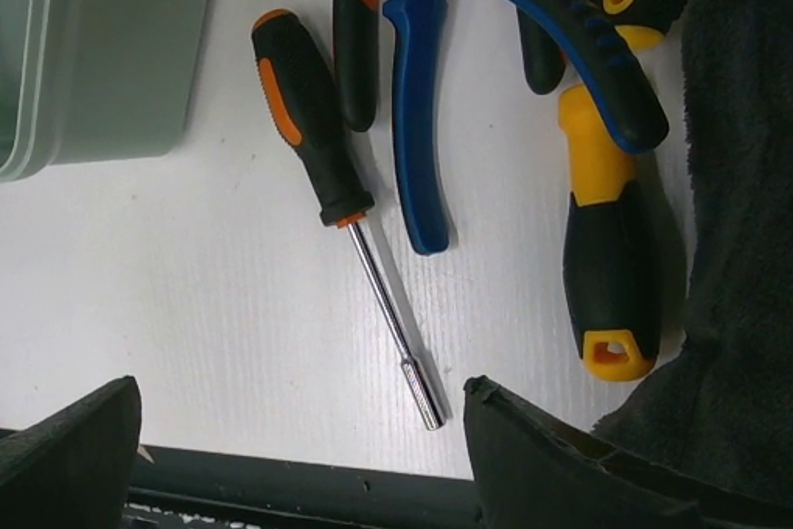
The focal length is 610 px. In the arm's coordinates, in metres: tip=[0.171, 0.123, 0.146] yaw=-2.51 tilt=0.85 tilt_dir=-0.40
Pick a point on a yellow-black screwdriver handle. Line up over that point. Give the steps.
Yellow-black screwdriver handle: at (610, 257)
Going straight down, the gripper lands at: (458, 308)
Error right in the image ≈ 0.059 m
Error up in the image ≈ 0.027 m
Image right, in the arm's axes = (cos(yaw), sin(yaw)) = (cos(-2.51), sin(-2.51)) = (-0.807, -0.590)
Image up, in the arm's axes = (-sin(yaw), cos(yaw)) = (0.590, -0.807)
Move = error right × image right + error up × image up = 0.059 × (-0.807, -0.590) + 0.027 × (0.590, -0.807) = (-0.032, -0.057) m
Target = tip + move = (0.171, 0.123) + (-0.032, -0.057) = (0.139, 0.066) m
Distance to move = √((-0.032)² + (-0.057)²) = 0.065 m
Lined up before the move (within 0.02 m)? 0.065 ≥ 0.02, so no
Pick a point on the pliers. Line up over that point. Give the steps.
Pliers: at (582, 31)
Going straight down, the gripper lands at: (458, 308)
Error right in the image ≈ 0.048 m
Error up in the image ≈ 0.095 m
Image right, in the arm's axes = (cos(yaw), sin(yaw)) = (cos(-2.51), sin(-2.51)) = (-0.807, -0.590)
Image up, in the arm's axes = (-sin(yaw), cos(yaw)) = (0.590, -0.807)
Move = error right × image right + error up × image up = 0.048 × (-0.807, -0.590) + 0.095 × (0.590, -0.807) = (0.017, -0.105) m
Target = tip + move = (0.171, 0.123) + (0.017, -0.105) = (0.188, 0.018) m
Distance to move = √(0.017² + (-0.105)²) = 0.106 m
Lined up before the move (within 0.02 m)? 0.106 ≥ 0.02, so no
